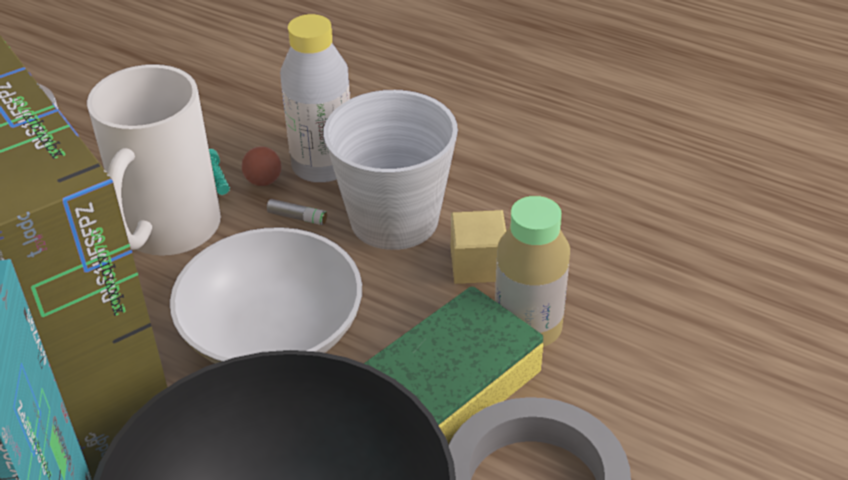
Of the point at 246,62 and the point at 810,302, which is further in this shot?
the point at 246,62

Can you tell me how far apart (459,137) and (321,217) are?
0.146 metres

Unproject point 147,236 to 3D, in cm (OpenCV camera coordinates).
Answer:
(-19.0, -0.2, 77.7)

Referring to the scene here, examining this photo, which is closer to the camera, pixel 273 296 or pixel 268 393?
pixel 268 393

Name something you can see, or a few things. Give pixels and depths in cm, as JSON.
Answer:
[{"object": "ball", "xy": [261, 166], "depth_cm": 83.4}]

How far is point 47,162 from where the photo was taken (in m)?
0.549

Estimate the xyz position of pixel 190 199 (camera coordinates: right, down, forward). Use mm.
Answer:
(-161, -28, 778)

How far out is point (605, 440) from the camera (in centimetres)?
64.8

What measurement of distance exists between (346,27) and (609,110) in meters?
0.255

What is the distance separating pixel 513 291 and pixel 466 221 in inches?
3.37

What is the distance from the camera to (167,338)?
0.743m

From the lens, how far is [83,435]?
2.058 feet

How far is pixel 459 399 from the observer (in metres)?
0.659

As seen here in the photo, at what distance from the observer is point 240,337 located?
29.01 inches

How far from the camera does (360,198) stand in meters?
0.765

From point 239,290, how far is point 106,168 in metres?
0.122

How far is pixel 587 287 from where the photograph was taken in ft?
2.531

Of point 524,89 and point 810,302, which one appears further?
point 524,89
